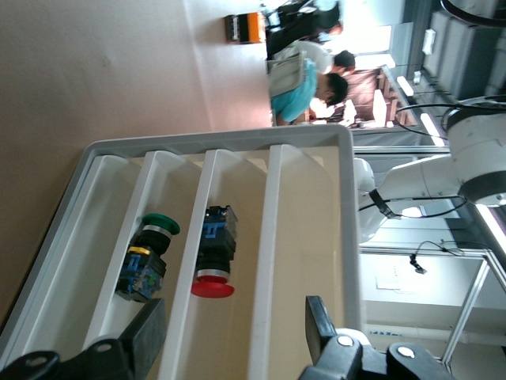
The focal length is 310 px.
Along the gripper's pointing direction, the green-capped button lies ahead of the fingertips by 106 mm.
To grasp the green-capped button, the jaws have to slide left.
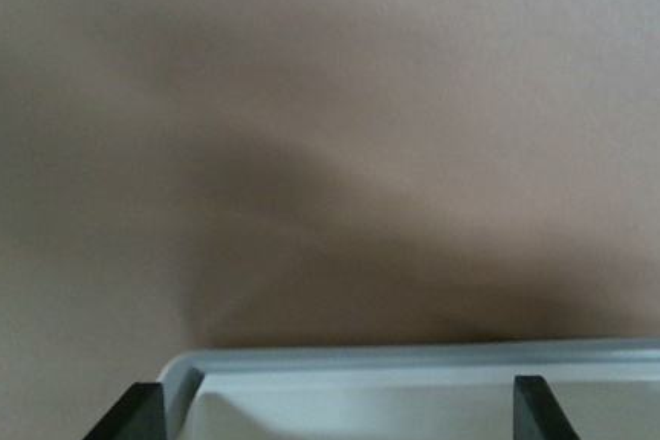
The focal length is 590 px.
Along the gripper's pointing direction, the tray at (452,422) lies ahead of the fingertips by 115 mm.
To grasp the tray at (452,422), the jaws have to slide right.
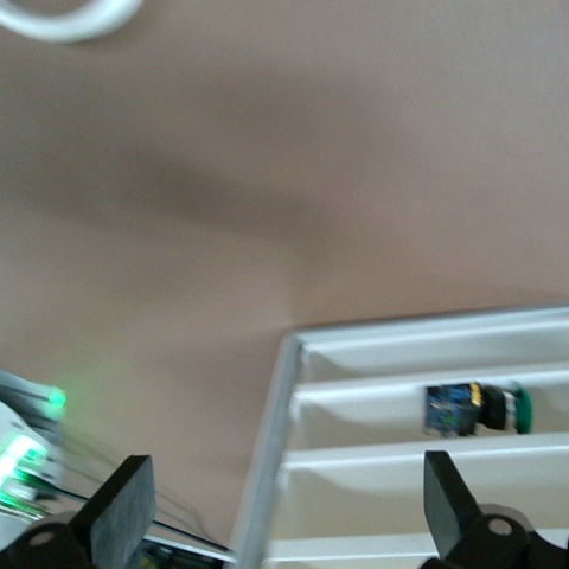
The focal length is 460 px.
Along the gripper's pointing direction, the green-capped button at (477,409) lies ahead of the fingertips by 175 mm.
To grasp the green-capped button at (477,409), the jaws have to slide right.
